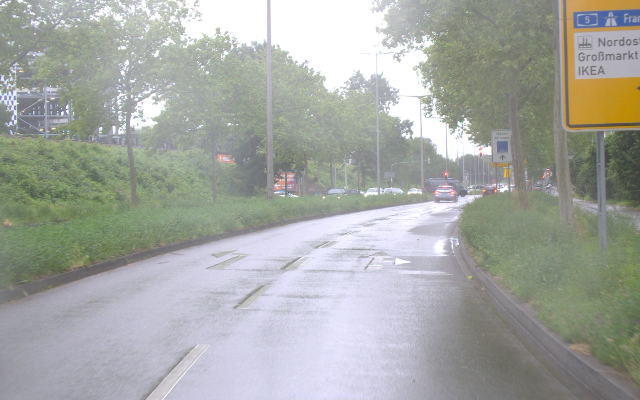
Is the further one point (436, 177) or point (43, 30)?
point (43, 30)

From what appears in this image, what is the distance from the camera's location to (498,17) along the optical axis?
16.6 metres

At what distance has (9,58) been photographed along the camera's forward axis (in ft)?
117

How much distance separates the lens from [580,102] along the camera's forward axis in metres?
16.4

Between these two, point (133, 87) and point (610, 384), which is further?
point (133, 87)

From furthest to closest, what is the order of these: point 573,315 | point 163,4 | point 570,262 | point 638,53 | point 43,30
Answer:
point 163,4, point 43,30, point 638,53, point 570,262, point 573,315

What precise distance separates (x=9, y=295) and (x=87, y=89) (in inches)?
1507

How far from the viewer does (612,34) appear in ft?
53.3

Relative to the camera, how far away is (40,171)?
7557cm

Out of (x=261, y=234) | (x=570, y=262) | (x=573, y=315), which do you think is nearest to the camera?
(x=573, y=315)

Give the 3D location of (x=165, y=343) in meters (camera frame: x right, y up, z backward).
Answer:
(-1.40, -1.35, -10.49)

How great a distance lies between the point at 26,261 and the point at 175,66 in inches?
1430

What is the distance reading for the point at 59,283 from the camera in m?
16.0

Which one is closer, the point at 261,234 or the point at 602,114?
the point at 602,114

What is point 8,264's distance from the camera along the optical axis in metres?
14.1

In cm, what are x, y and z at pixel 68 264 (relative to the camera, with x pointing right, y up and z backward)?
(-362, -99, -1659)

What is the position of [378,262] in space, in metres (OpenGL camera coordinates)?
(1.05, -1.15, -19.88)

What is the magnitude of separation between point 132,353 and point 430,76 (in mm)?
8250

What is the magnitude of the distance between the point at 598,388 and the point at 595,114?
854 cm

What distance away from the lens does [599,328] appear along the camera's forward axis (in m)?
8.31

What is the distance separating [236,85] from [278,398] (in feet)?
194

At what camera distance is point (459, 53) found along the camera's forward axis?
54.6 ft

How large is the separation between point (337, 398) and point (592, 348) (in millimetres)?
2412
